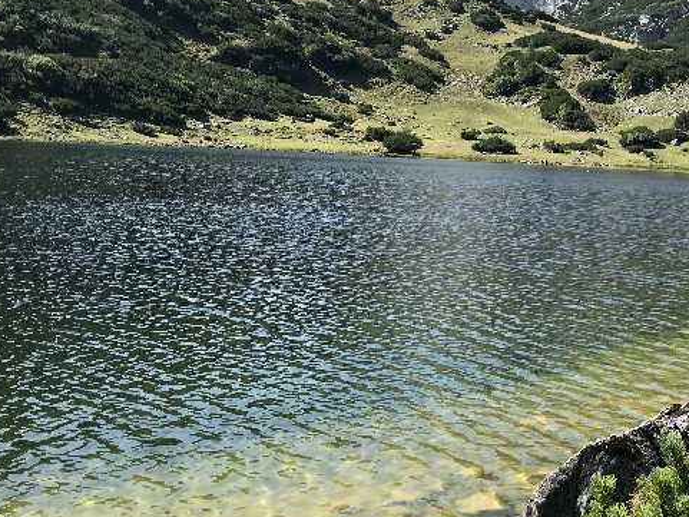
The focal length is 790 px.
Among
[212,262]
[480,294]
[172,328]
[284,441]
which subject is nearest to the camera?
[284,441]

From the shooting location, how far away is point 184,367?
2280cm

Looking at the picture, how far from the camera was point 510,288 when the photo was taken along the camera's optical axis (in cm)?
3316

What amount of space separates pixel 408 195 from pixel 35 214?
30027 mm

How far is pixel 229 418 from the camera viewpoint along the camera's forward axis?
62.7ft

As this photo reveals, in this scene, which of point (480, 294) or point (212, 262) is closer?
point (480, 294)

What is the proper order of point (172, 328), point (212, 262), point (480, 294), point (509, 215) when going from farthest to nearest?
point (509, 215) → point (212, 262) → point (480, 294) → point (172, 328)

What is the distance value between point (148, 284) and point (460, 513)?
2138 cm

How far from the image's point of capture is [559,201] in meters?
68.3

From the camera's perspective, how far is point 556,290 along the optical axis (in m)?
32.9

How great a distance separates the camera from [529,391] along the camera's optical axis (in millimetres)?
20503

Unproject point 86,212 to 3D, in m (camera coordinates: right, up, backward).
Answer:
(-15.02, 2.85, -50.87)

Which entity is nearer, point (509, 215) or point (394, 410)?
point (394, 410)

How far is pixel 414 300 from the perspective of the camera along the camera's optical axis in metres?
31.1

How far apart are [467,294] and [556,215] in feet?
94.1

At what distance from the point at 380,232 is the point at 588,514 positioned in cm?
3690

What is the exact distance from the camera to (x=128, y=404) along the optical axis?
2002cm

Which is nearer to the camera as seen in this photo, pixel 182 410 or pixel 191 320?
pixel 182 410

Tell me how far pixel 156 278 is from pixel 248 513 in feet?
67.6

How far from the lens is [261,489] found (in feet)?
51.1

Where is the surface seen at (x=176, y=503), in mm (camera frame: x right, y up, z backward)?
(-2864, -4348, -15145)

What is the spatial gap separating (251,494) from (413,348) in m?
10.1

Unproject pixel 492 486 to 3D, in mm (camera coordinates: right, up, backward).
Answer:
(2891, -4415, -15264)
